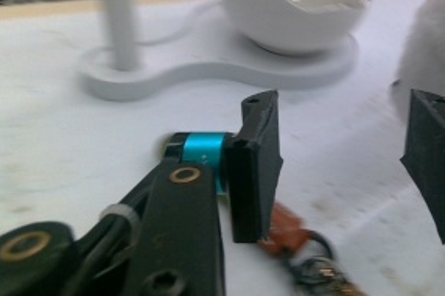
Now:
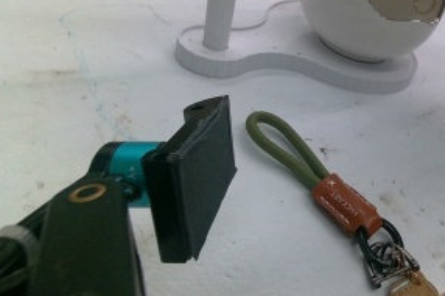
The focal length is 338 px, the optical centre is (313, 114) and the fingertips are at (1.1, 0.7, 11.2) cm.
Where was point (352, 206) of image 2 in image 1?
[274, 224]
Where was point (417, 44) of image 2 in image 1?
[348, 29]
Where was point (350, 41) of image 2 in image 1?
[276, 37]
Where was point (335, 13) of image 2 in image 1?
[252, 10]
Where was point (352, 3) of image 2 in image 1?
out of view
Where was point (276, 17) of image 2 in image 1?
[202, 23]
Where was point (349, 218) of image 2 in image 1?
[272, 239]
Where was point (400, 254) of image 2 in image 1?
[331, 269]
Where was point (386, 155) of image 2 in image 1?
[323, 155]
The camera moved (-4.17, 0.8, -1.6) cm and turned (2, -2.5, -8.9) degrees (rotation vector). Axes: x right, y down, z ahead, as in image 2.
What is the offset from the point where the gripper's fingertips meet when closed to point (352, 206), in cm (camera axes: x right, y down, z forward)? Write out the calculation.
In image 1: (274, 224)
Lens distortion: small
Without the rotation = (274, 224) rotated by (-2, 2.5, 8.9) degrees = (271, 230)
Shift in x = 271 - 352 = -81 px
Pixels from centre = 271 - 313 = -42 px
Depth = (focal length · move right - pixels from centre · move ahead) / shift = (338 · (-4.17) - (-42) · (-1.6)) / (-81) = (-1409.46 - 67.2) / (-81) = -1476.66 / (-81) = 18.2 cm
Right of the camera = (x - centre x) · depth / focal length = (352 - 313) · 18.2 / 338 = 2.1 cm
Down from the camera = (y - centre y) · depth / focal length = (206 - 114) · 18.2 / 338 = 5.0 cm
From the fingertips = (right, down, depth) - fingertips = (2.1, 5.0, 18.2) - (1.1, 0.7, 11.2) = (1.0, 4.3, 7.0) cm
Between the fingers? no
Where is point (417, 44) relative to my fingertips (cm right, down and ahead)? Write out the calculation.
In image 1: (348, 29)
Lens distortion: small
Without the rotation = (348, 29) rotated by (-2, 2.5, 8.9) degrees = (374, 48)
Shift in x = 374 - 417 = -43 px
Pixels from centre = 374 - 313 = 61 px
Depth = (focal length · move right - pixels from centre · move ahead) / shift = (338 · (-4.17) - 61 · (-1.6)) / (-43) = (-1409.46 - (-97.6)) / (-43) = -1311.86 / (-43) = 30.5 cm
Right of the camera = (x - centre x) · depth / focal length = (417 - 313) · 30.5 / 338 = 9.4 cm
Down from the camera = (y - centre y) · depth / focal length = (44 - 114) · 30.5 / 338 = -6.3 cm
From the fingertips = (right, down, depth) - fingertips = (9.4, -6.3, 30.5) - (1.1, 0.7, 11.2) = (8.3, -7.0, 19.3) cm
Between the fingers? no
